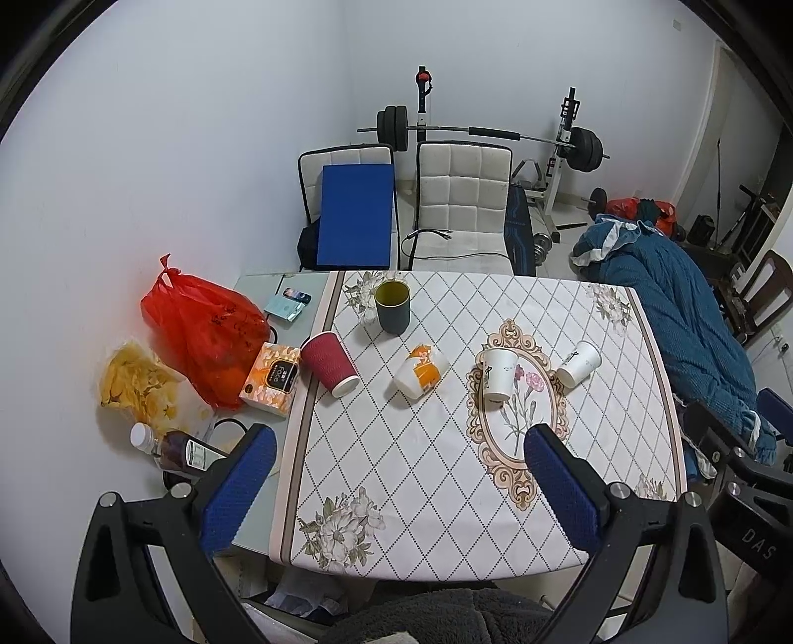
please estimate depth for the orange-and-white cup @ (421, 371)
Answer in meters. 0.534 m from the camera.
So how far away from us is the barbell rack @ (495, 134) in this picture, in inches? It's 60.7 in away.
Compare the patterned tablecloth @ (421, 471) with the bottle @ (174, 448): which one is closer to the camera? The bottle, I think.
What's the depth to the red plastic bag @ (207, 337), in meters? The red plastic bag @ (207, 337) sits about 0.503 m away.
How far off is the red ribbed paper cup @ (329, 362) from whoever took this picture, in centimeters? Roughly 55.1 cm from the viewpoint.
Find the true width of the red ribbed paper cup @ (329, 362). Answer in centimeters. My estimate is 7.7 cm.
